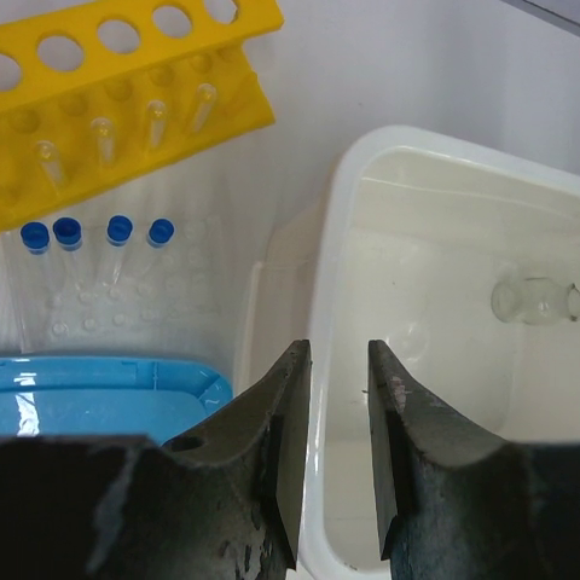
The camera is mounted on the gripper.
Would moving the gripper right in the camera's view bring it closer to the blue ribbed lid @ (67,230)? no
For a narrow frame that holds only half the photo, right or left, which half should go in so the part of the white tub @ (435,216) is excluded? left
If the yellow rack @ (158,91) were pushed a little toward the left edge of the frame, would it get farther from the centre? yes
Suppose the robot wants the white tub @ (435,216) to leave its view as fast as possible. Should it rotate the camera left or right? left
